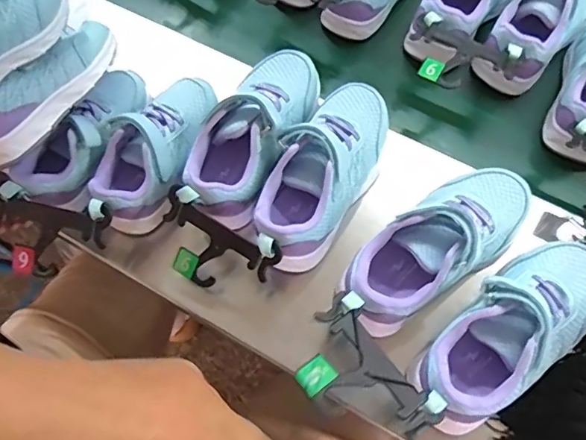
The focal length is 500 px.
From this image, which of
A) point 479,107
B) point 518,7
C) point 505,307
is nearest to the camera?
point 505,307

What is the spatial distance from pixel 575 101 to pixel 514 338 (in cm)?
23.4

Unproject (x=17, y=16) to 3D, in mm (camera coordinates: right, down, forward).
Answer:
(-200, -148, 364)

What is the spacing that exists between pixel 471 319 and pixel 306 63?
0.27m

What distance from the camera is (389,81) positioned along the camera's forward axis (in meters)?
0.55

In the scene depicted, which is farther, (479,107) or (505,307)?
(479,107)

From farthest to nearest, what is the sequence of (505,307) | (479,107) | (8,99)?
(479,107) → (8,99) → (505,307)

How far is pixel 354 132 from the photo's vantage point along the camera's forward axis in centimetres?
42.6

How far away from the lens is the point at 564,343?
0.37m

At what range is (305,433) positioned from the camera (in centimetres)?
49.3

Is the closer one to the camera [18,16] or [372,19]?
[18,16]

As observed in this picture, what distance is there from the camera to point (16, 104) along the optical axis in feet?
1.26

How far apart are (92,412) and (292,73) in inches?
14.09

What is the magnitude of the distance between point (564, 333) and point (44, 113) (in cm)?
43.0

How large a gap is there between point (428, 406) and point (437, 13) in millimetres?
348

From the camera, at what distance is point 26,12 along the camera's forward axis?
369 mm

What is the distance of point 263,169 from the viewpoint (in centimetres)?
41.6

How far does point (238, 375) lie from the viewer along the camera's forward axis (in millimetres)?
1095

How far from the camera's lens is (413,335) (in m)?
0.46

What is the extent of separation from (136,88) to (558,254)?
0.39 meters

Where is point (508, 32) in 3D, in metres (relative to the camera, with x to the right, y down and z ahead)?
(0.201, -0.175, 0.466)

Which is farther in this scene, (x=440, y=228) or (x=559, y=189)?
(x=559, y=189)

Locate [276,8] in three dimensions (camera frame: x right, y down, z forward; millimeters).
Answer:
(-18, -238, 562)
